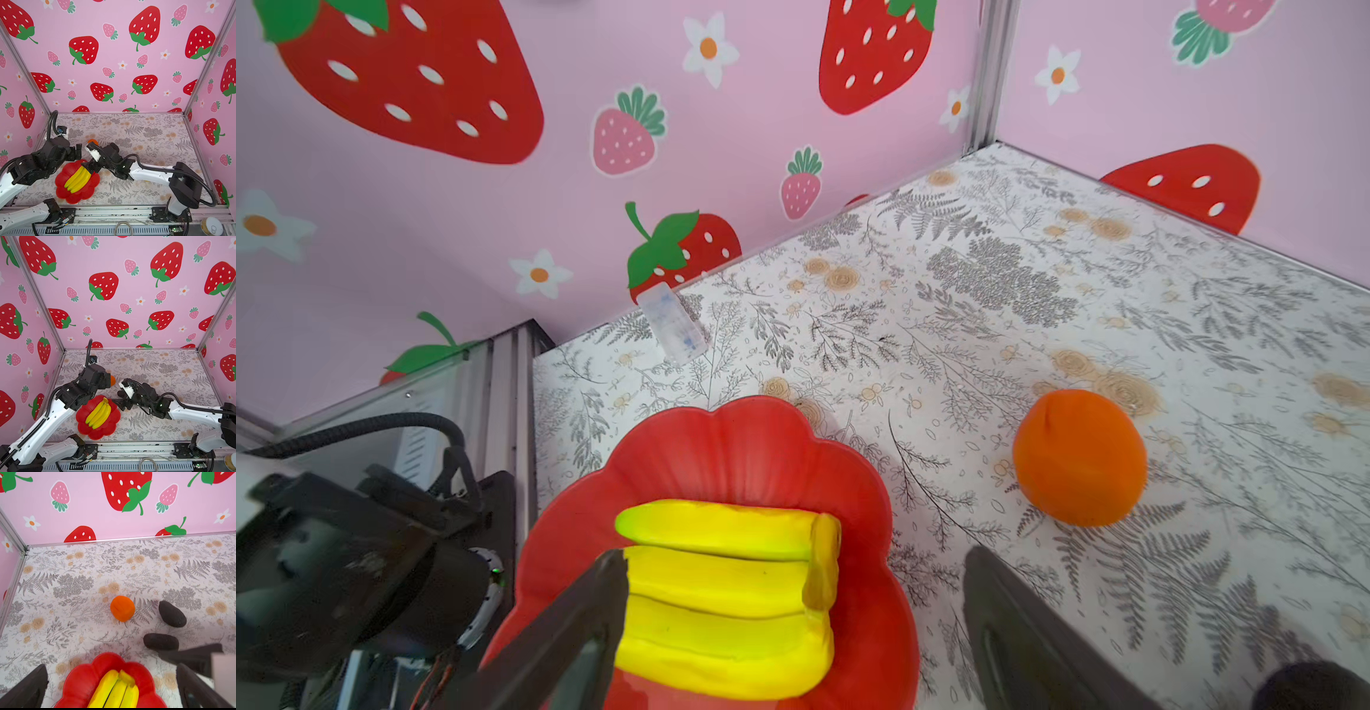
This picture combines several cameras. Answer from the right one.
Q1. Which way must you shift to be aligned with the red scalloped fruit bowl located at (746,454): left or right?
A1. Left

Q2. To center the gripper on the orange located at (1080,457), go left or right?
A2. Right

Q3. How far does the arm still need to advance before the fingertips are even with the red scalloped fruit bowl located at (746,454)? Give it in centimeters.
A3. 17.9 centimeters

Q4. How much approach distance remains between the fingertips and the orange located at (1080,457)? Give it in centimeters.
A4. 11.9 centimeters

